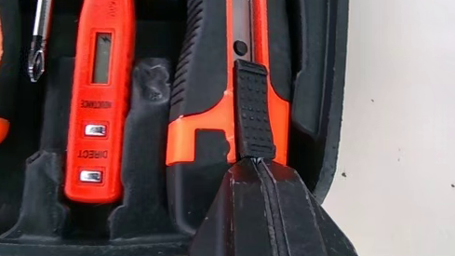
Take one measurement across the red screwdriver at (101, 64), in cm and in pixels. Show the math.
Actual span ≈ 1.6 cm
Edge pixels: (75, 62), (130, 67)
Apparent span = √((130 − 75)² + (67 − 62)²) = 55 px
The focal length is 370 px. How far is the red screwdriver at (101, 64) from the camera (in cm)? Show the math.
Depth = focal length × actual span / apparent span = 370 × 1.6 / 55 = 10.8 cm
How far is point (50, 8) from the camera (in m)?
0.116
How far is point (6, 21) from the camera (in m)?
0.113
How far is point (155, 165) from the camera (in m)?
0.110
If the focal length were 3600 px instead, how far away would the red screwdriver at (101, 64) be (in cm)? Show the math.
Depth = focal length × actual span / apparent span = 3600 × 1.6 / 55 = 104.7 cm
